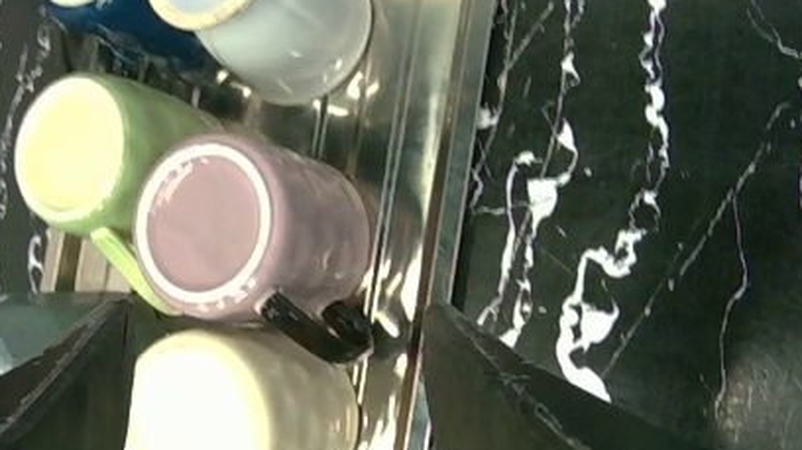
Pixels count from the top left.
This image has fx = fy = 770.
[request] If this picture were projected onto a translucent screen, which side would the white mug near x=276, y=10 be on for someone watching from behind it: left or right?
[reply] right
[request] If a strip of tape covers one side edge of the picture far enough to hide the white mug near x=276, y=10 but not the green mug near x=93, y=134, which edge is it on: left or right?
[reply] right
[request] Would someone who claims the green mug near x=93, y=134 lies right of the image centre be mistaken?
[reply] yes
